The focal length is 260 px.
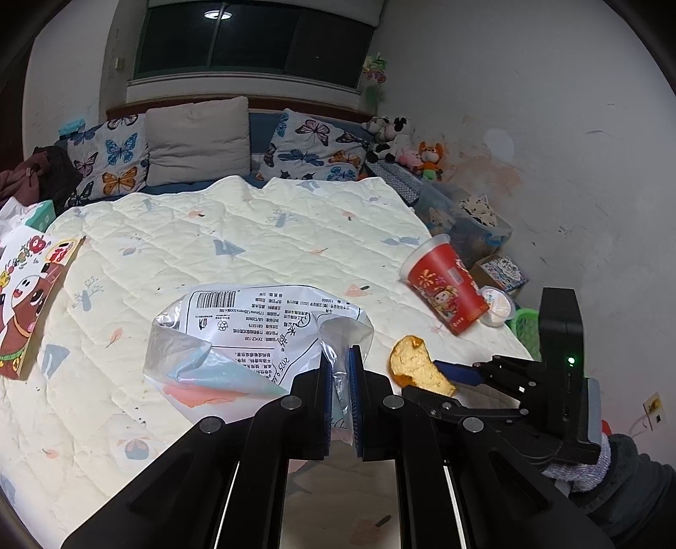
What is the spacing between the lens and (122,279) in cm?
24.5

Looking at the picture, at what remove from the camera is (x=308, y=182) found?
51.7 cm

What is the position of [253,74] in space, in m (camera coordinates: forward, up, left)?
(1.503, 1.727, 0.675)

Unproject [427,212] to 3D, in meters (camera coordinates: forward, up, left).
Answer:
(1.140, 0.353, -0.429)

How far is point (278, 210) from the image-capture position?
43.2 centimetres

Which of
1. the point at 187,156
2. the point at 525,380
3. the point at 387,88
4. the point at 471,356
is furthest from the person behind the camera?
the point at 387,88

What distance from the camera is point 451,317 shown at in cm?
30.2

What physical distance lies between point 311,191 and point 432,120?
1.345m

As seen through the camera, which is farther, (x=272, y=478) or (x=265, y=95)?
(x=265, y=95)

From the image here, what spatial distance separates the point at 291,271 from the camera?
32.8 cm

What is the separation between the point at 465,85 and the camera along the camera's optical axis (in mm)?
1006

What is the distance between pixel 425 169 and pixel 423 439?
5.118 ft

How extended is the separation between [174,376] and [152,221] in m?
0.339

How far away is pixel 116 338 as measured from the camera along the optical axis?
0.634 feet

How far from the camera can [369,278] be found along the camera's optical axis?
35.7 cm

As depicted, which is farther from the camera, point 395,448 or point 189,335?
point 189,335

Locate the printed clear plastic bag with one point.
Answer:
[254, 338]

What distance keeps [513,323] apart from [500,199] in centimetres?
91.3
